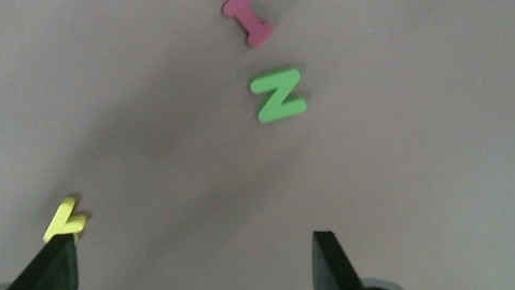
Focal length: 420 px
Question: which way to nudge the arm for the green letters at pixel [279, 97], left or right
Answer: Right.

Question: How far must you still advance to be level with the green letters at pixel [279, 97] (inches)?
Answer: Roughly 4.1 inches.

